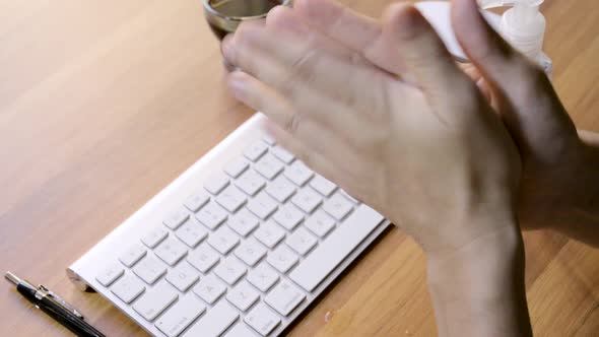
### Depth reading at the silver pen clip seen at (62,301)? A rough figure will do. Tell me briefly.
I'd say 745 mm.

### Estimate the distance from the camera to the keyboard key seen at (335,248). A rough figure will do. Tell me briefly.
It's 753 mm away.

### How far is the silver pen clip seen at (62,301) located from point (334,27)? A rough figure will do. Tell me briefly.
254 mm or so.

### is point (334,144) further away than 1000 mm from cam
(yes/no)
No.

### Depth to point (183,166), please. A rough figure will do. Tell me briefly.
The depth is 821 mm.

